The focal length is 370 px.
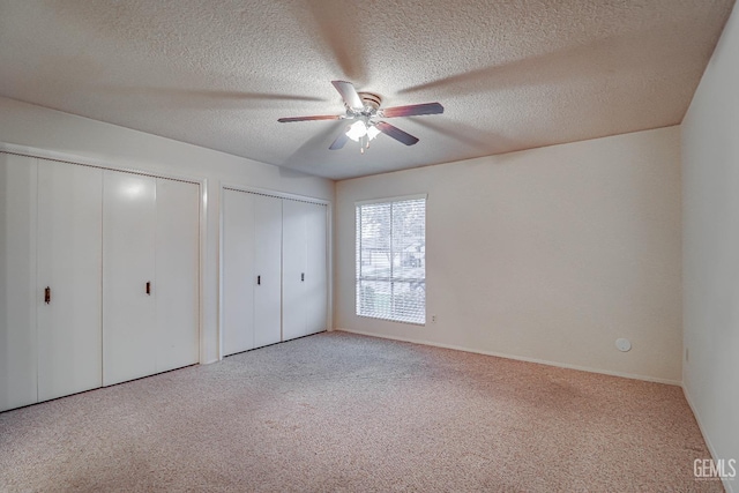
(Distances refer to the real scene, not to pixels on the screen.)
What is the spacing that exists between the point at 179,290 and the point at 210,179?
129cm

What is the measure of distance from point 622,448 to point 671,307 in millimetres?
1785

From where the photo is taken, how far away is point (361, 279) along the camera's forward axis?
5609mm

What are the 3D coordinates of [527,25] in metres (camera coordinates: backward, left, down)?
(-1.94, -0.84, -1.17)

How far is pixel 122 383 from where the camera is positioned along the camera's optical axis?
11.4ft

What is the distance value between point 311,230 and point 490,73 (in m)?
3.65

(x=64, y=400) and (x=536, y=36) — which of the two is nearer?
(x=536, y=36)

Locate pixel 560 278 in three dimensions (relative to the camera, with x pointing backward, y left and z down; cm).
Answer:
(-398, -208, 35)

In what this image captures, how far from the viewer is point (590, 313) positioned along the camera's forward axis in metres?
3.81

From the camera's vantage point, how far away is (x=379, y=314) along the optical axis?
5418 mm

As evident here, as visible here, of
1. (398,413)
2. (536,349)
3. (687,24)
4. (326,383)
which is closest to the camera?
(687,24)

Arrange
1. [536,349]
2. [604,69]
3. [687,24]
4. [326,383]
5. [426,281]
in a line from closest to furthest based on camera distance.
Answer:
[687,24]
[604,69]
[326,383]
[536,349]
[426,281]

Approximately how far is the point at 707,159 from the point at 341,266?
446cm

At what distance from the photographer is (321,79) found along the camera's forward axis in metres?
2.53

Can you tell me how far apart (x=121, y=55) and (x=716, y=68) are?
354cm

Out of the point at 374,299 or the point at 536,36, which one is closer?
the point at 536,36

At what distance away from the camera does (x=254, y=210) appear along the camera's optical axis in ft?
15.5

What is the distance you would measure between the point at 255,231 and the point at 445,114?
2808 mm

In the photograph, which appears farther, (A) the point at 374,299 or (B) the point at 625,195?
(A) the point at 374,299

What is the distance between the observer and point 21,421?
2.67m

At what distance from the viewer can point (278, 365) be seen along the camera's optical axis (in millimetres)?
4039

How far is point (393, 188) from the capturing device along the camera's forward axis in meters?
5.30

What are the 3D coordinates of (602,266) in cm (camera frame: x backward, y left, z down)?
(-375, -238, 20)
